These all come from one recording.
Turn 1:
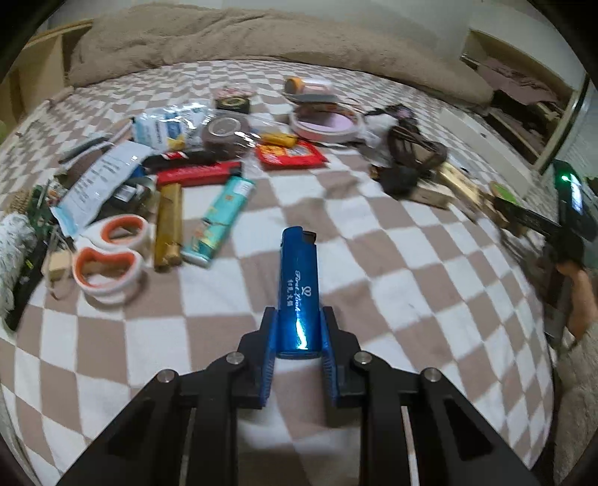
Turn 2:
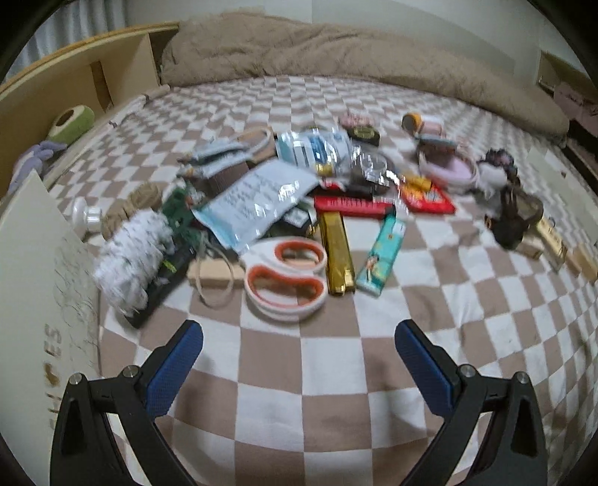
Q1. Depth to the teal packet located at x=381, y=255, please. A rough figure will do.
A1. 175 mm.

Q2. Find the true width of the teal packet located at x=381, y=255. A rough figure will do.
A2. 21 mm.

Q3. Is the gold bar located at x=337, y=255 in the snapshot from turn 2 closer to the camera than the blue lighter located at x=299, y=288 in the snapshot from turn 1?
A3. No.

